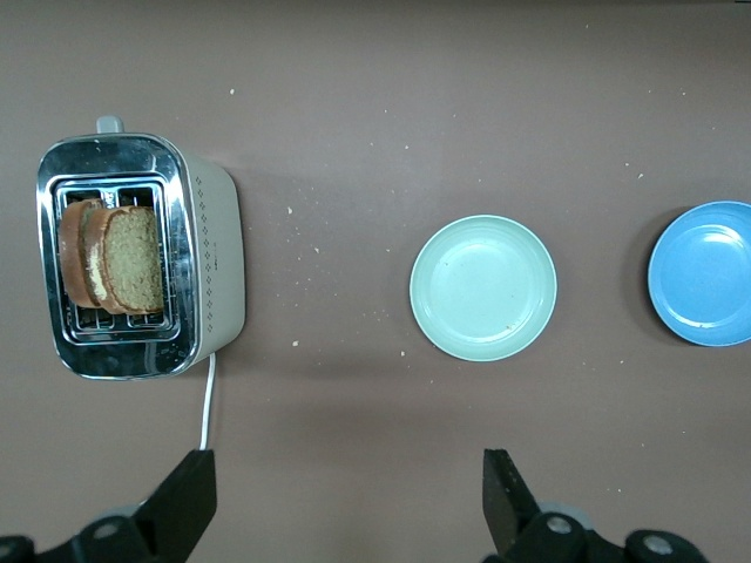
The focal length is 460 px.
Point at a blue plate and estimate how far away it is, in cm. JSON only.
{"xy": [699, 264], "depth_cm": 62.5}
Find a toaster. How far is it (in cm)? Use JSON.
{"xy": [119, 167], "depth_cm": 44.3}
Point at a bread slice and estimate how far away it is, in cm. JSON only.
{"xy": [121, 233], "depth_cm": 42.7}
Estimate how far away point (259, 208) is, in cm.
62.4
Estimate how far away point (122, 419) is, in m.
0.650
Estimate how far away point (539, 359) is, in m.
0.643
